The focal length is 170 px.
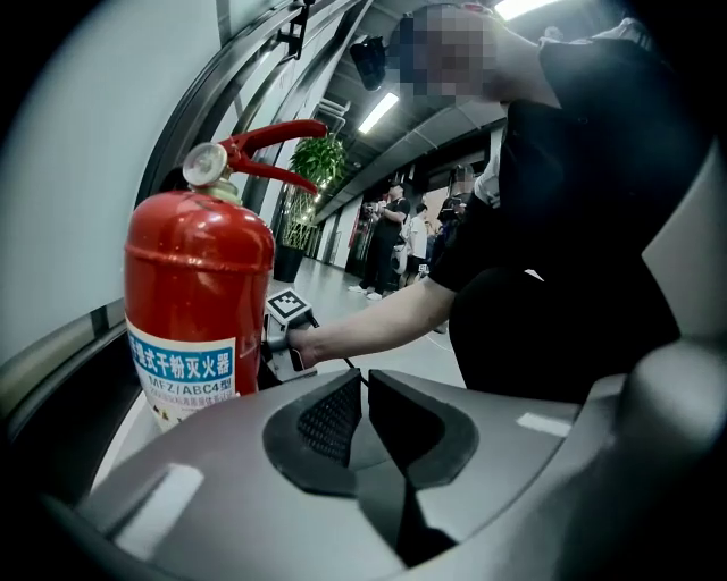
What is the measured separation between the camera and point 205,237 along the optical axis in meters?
0.077

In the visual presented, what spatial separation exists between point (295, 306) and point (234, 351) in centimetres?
18.1

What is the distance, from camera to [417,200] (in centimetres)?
369.6

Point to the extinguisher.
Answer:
(194, 296)

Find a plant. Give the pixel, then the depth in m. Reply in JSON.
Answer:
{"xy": [324, 171], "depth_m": 1.617}

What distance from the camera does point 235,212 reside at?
0.323 ft

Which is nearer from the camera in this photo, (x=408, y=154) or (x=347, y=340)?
(x=347, y=340)

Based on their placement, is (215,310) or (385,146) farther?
(385,146)

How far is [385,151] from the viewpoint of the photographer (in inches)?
126.71

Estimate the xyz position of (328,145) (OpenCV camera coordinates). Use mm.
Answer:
(-357, -1547, 1509)

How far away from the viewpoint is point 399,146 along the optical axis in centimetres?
289.5

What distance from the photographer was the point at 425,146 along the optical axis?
8.754 ft

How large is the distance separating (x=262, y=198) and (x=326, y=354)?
4.099 ft

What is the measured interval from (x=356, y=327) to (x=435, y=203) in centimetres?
401.7

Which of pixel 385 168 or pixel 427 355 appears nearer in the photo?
pixel 427 355

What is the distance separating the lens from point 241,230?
99mm

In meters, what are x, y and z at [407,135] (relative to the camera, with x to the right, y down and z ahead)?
(0.849, -2.893, 2.523)

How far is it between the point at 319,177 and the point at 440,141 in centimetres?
253.8

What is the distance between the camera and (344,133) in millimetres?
3076
